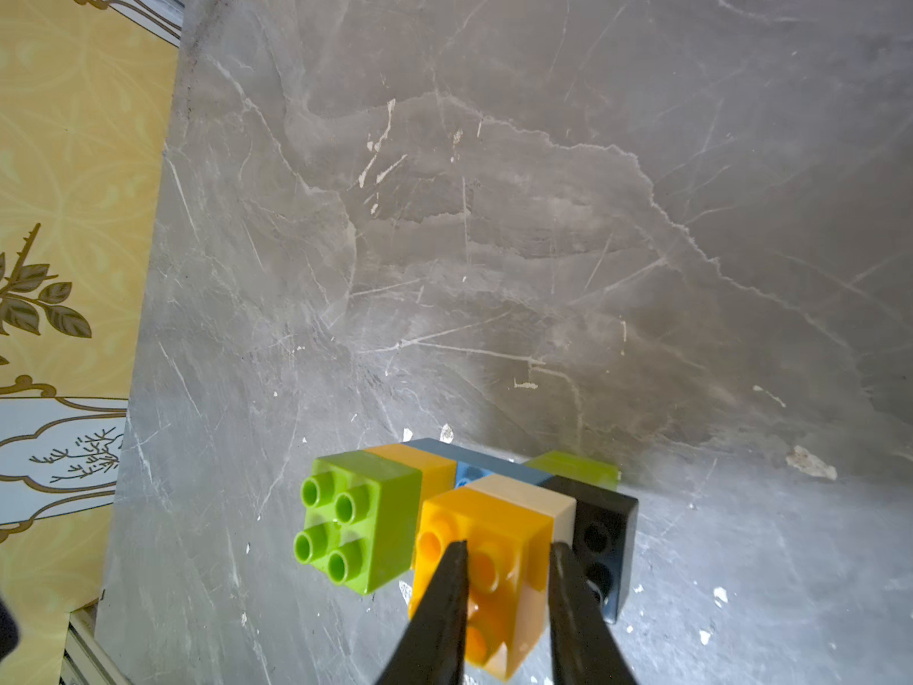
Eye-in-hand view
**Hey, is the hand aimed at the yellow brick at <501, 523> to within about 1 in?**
yes

